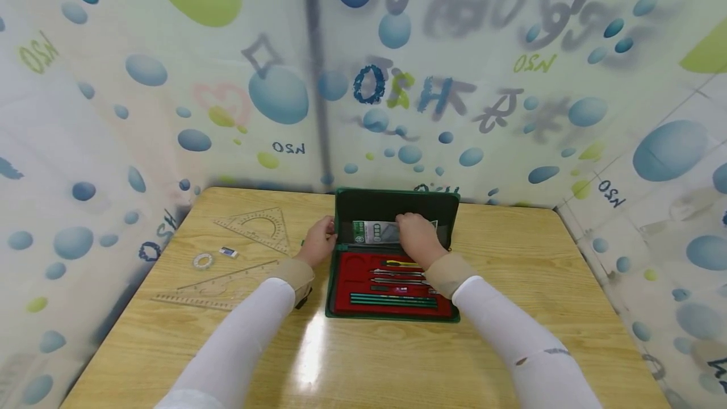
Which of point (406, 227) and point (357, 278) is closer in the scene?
point (406, 227)

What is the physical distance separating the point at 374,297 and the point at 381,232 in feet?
0.52

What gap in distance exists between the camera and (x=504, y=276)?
614 millimetres

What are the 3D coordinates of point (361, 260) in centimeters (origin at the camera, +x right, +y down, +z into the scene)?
(-1.8, 14.0, 60.6)

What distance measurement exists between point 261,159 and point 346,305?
0.45 m

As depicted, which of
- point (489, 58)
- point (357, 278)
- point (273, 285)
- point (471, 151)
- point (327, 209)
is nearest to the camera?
point (273, 285)

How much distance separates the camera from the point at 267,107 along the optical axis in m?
0.57

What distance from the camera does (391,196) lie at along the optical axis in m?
0.57

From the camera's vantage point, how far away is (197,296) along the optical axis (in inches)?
21.12

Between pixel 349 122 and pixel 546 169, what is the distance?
0.47 meters

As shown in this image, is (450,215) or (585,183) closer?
(450,215)

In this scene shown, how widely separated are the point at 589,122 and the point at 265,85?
2.154 ft

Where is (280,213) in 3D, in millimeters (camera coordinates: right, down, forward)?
(-229, 29, 698)

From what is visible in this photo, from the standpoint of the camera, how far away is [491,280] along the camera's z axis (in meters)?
0.60

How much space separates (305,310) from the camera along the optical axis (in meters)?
0.53

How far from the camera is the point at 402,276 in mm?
587

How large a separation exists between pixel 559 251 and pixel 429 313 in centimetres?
40.5

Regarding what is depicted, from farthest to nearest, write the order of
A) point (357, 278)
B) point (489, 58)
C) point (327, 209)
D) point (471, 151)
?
point (327, 209) > point (471, 151) > point (357, 278) > point (489, 58)

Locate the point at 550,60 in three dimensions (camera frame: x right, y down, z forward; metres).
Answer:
(0.336, -0.295, 0.500)

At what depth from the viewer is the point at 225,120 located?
599 millimetres

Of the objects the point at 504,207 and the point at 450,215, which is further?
the point at 504,207

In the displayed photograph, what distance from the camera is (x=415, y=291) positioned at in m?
0.56

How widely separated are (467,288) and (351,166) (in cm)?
43.5
